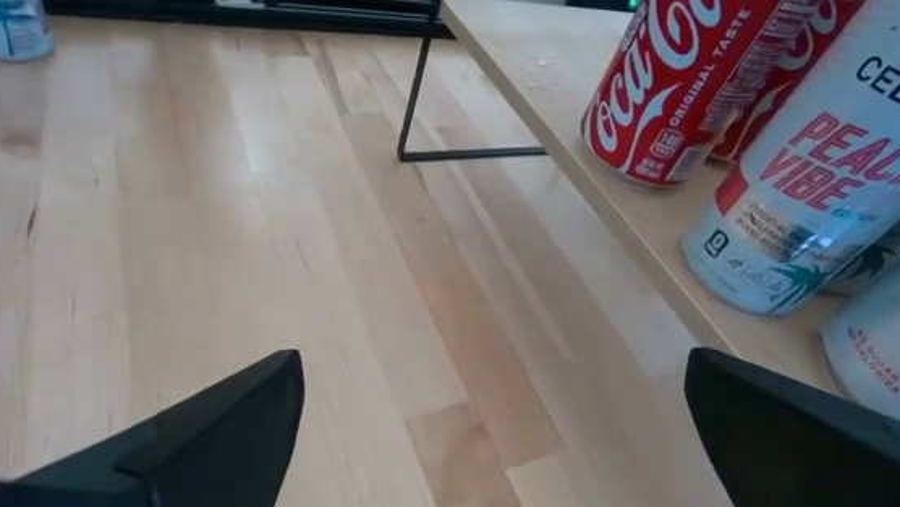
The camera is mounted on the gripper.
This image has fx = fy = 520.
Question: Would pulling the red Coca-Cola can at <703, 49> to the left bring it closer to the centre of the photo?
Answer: Yes

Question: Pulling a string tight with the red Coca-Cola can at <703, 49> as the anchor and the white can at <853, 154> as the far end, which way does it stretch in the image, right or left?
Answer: Right

